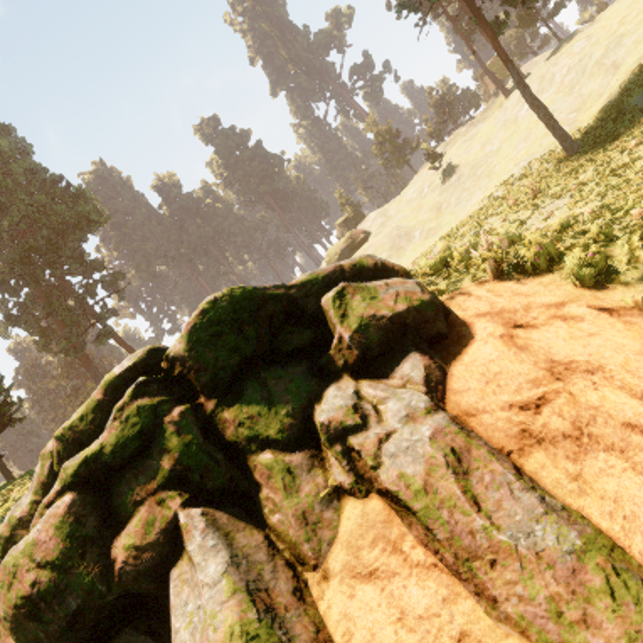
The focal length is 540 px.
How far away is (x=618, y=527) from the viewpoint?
5331mm

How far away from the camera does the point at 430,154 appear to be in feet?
172

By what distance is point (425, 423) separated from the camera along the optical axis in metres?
6.49

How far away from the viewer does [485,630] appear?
5256mm

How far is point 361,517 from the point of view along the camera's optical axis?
660cm

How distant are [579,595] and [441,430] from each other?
85.4 inches

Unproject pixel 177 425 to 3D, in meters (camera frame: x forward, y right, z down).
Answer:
(7.68, -2.06, 1.50)

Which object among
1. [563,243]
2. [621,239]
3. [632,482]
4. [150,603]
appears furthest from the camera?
[563,243]

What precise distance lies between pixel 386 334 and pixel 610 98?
1319 inches

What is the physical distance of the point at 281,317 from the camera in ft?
27.5

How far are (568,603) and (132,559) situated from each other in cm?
574

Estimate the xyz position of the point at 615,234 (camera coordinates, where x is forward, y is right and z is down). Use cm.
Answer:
(982, 536, -156)

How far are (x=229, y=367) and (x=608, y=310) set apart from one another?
5.50 m

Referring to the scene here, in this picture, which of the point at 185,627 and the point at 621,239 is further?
the point at 621,239

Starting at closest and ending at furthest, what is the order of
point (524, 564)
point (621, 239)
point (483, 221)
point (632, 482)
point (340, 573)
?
point (524, 564) < point (632, 482) < point (340, 573) < point (621, 239) < point (483, 221)

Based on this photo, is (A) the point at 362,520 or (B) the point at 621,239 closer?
(A) the point at 362,520

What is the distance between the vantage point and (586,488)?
5.69 m

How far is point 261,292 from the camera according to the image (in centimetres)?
817

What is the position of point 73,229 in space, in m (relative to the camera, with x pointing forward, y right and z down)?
(46.46, -21.13, -7.70)

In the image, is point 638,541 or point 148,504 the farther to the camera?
point 148,504

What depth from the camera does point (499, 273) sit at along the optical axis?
30.7ft

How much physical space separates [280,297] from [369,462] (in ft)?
10.0

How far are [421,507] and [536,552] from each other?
1.25 metres
